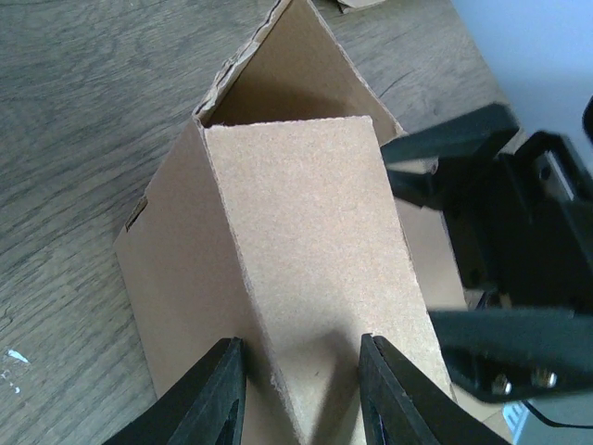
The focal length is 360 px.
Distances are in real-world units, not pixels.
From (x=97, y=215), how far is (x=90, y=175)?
0.087 ft

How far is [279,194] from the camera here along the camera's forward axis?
93mm

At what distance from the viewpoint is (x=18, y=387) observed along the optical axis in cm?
19.6

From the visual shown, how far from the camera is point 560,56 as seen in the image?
50.9 centimetres

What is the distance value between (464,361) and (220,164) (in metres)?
0.13

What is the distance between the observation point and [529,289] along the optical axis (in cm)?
15.4

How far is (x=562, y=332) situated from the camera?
0.12 metres

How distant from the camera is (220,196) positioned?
8.5 cm

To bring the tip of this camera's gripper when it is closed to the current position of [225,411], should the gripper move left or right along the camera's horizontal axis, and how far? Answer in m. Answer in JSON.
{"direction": "left", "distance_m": 0.017}

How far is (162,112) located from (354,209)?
0.21 m

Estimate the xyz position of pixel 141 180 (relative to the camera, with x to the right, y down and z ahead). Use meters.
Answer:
(-0.109, -0.031, 0.248)

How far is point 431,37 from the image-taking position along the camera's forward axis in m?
0.46

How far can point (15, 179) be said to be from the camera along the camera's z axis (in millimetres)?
212

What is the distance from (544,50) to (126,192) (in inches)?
23.16

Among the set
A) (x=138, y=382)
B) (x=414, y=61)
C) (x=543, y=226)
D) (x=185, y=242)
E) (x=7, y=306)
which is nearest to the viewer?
(x=185, y=242)

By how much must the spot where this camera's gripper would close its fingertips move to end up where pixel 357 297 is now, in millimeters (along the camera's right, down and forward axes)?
(15, -15, 5)

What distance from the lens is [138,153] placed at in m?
0.25

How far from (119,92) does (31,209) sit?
3.86 inches

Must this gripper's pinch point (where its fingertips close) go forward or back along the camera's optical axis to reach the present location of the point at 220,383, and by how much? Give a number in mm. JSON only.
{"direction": "back", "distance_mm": 24}

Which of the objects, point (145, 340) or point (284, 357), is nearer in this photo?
point (284, 357)

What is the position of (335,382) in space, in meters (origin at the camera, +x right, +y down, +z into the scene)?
(0.009, 0.039, 0.091)

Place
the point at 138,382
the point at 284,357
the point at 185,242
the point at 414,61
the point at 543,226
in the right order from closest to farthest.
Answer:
the point at 284,357 < the point at 185,242 < the point at 543,226 < the point at 138,382 < the point at 414,61

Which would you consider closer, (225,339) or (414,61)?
(225,339)

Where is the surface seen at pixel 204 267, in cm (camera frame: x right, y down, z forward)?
(-2.7, 1.2, 10.3)

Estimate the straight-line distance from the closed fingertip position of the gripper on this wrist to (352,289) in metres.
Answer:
0.02

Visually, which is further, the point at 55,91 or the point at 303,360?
the point at 55,91
